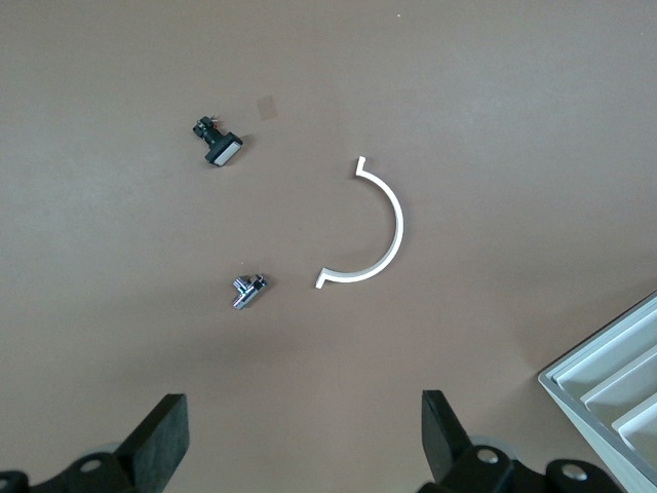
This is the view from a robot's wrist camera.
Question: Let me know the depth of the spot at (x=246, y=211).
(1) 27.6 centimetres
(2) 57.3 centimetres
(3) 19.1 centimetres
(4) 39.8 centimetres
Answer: (2) 57.3 centimetres

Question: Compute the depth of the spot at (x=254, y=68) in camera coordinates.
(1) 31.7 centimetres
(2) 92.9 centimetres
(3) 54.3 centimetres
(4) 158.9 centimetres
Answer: (3) 54.3 centimetres

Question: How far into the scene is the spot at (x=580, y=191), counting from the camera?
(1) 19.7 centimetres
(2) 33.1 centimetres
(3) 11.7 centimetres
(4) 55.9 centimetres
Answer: (4) 55.9 centimetres

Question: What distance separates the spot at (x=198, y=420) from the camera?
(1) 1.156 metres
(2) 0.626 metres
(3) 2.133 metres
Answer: (2) 0.626 metres

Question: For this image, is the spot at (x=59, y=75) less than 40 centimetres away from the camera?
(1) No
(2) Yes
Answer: (1) No

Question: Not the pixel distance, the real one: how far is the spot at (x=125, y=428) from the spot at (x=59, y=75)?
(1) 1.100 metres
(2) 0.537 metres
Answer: (2) 0.537 metres

